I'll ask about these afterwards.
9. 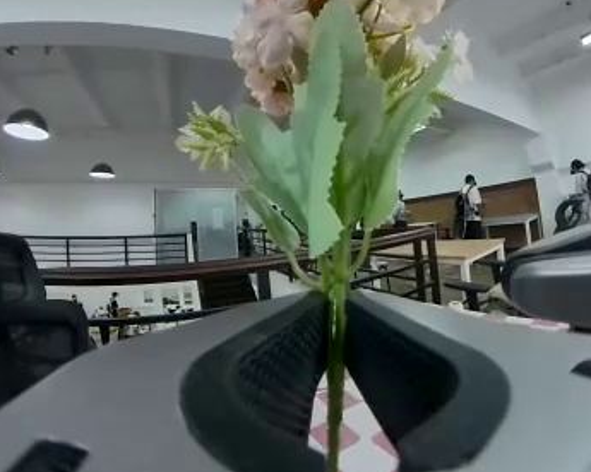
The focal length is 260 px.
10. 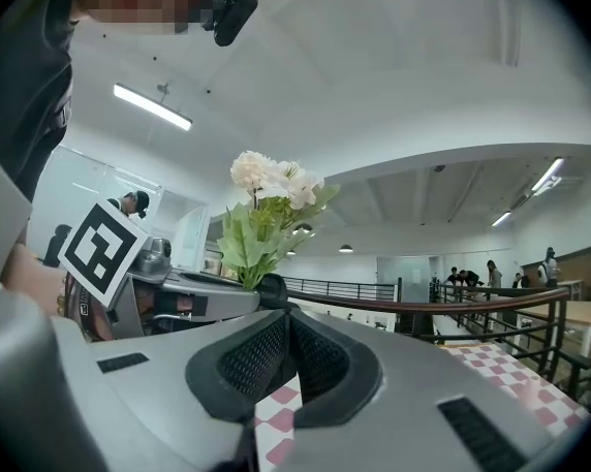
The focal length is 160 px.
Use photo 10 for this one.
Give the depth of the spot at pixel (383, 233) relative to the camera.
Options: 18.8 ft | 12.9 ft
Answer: 18.8 ft
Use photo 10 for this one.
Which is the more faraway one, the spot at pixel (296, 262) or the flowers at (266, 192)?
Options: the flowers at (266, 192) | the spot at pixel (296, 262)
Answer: the spot at pixel (296, 262)
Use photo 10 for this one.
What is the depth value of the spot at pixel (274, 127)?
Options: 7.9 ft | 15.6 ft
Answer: 7.9 ft
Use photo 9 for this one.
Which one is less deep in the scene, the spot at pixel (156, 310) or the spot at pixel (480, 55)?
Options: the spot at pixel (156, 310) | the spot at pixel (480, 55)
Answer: the spot at pixel (480, 55)
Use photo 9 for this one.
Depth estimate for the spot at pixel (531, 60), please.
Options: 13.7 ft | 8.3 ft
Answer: 8.3 ft
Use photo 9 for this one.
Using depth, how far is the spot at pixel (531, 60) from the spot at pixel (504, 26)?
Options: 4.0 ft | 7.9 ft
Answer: 4.0 ft
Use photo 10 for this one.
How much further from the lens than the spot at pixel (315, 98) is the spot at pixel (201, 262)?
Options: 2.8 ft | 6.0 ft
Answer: 2.8 ft
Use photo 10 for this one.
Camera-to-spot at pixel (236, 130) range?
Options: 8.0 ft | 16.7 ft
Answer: 8.0 ft
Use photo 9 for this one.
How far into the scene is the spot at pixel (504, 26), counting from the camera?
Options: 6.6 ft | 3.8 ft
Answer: 6.6 ft
